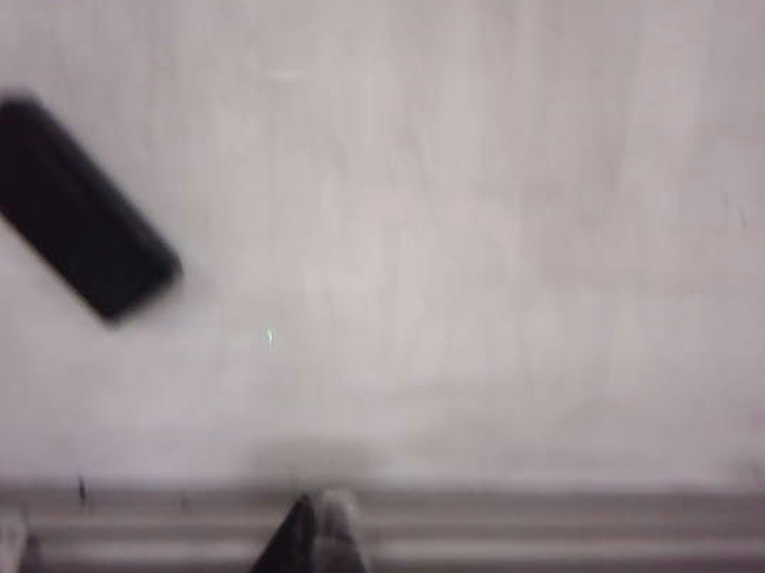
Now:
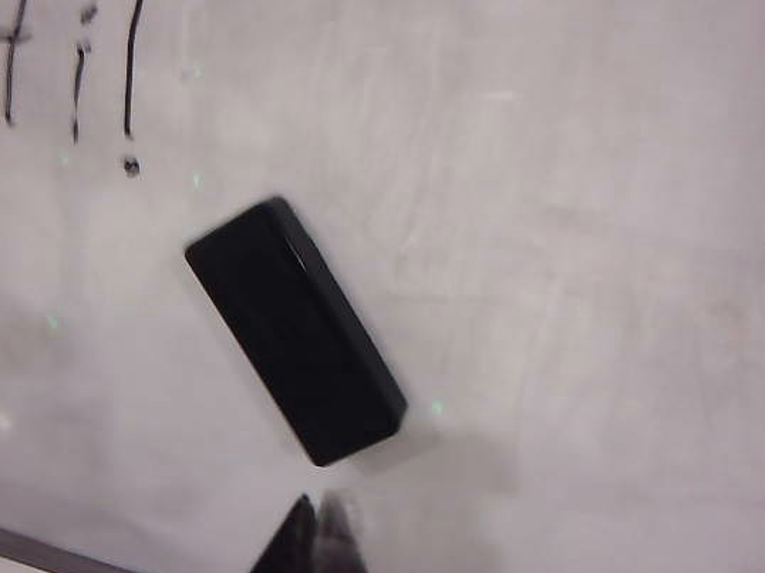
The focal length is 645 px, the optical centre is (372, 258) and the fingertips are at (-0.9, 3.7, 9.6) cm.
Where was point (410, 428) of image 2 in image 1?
[192, 285]
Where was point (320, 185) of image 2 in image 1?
[62, 81]
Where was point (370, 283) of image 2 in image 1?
[127, 165]
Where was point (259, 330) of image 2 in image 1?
[33, 213]
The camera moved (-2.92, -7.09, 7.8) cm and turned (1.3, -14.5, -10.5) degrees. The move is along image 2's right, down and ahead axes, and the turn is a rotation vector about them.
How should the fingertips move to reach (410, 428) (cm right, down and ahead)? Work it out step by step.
Match in image 1: (192, 285)
Lens distortion: small
With the camera's turn undone = (192, 285) rotated by (-1.3, 14.5, 10.5) degrees = (356, 281)
Shift in y = 281 - 428 = -147 px
Pixels from centre = 281 - 258 = 23 px
Depth = (focal length * move down - pixels from centre * move ahead) / shift = (645 * (-7.09) - 23 * 7.8) / (-147) = (-4573.05 - 179.4) / (-147) = -4752.45 / (-147) = 32.3 cm
Right of the camera = (x - centre x) * depth / focal length = (410 - 372) * 32.3 / 645 = 1.9 cm
Down from the camera = (y - centre y) * depth / focal length = (428 - 258) * 32.3 / 645 = 8.5 cm
Offset = (right, down, depth) - fingertips = (1.9, 8.5, 32.3) - (-0.9, 3.7, 9.6) = (2.8, 4.8, 22.7) cm
Between the fingers? no
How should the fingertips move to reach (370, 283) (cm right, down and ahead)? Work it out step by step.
Match in image 1: (127, 165)
Lens distortion: small
With the camera's turn undone = (127, 165) rotated by (-1.3, 14.5, 10.5) degrees = (319, 159)
Shift in y = 159 - 283 = -124 px
Pixels from centre = 159 - 258 = -99 px
Depth = (focal length * move down - pixels from centre * move ahead) / shift = (645 * (-7.09) - (-99) * 7.8) / (-124) = (-4573.05 - (-772.2)) / (-124) = -3800.85 / (-124) = 30.7 cm
Right of the camera = (x - centre x) * depth / focal length = (370 - 372) * 30.7 / 645 = -0.1 cm
Down from the camera = (y - centre y) * depth / focal length = (283 - 258) * 30.7 / 645 = 1.2 cm
Offset = (right, down, depth) - fingertips = (-0.1, 1.2, 30.7) - (-0.9, 3.7, 9.6) = (0.8, -2.5, 21.1) cm
Between the fingers? no
